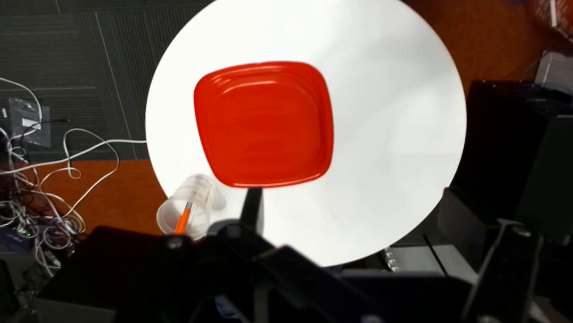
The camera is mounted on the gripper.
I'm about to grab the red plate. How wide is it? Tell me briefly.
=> Roughly 25.4 centimeters.
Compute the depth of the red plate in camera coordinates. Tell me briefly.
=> About 60.1 centimeters.
